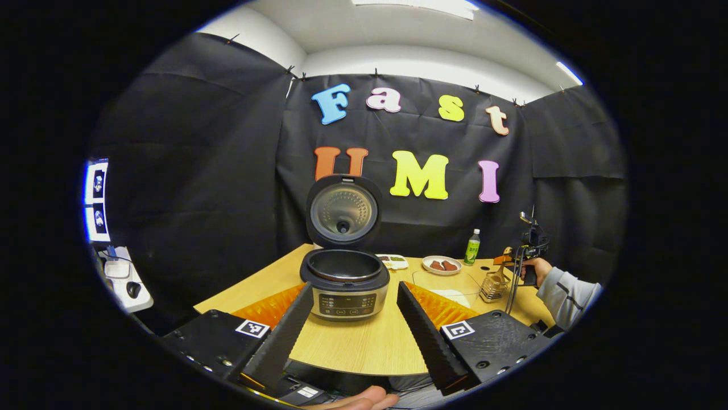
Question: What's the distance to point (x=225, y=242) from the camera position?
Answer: Approximately 0.712 m

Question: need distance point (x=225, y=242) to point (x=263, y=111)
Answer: Approximately 0.849 m

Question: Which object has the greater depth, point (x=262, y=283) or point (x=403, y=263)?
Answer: Point (x=403, y=263)

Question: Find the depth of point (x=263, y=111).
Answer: Approximately 0.811 m

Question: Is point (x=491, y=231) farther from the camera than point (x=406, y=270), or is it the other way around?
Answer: Point (x=491, y=231)

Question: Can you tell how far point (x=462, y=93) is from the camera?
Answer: Approximately 0.877 m

